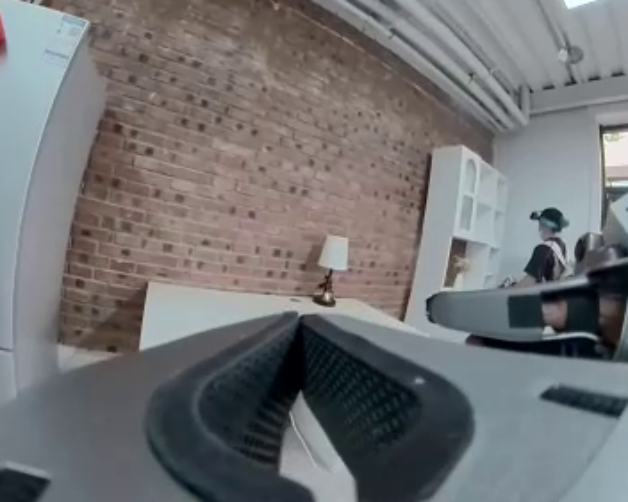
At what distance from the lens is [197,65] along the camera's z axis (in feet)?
3.29

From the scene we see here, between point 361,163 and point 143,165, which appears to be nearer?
point 143,165

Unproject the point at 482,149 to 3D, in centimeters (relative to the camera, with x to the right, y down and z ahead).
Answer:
(191.5, -105.0, 259.5)

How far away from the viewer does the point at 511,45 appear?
1644 mm

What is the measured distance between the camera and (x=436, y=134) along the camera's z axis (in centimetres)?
206.4

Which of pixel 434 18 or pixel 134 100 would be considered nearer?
pixel 134 100

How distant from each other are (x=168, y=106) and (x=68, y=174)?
54.9cm

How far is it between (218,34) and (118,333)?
1.53m

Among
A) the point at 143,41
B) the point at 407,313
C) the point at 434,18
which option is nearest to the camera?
the point at 143,41

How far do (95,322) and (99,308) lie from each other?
73 mm

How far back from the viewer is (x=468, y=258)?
2329 mm

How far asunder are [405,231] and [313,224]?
84.4cm

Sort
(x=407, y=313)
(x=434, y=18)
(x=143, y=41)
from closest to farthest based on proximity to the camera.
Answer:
1. (x=143, y=41)
2. (x=434, y=18)
3. (x=407, y=313)

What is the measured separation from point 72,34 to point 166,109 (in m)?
0.66

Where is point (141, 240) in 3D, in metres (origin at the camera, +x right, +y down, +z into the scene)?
(-0.756, -0.019, 1.068)

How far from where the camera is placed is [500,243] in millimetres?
2371

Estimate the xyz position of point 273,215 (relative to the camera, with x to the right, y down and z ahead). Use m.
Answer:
(-0.211, -0.184, 1.393)

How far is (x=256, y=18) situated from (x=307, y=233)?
125.4cm

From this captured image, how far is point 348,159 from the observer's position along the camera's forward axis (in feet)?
5.22

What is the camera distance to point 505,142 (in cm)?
262.2

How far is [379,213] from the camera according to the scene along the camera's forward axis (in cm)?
181.3

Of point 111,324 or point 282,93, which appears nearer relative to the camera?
point 111,324

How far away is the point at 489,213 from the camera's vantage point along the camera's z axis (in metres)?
2.15
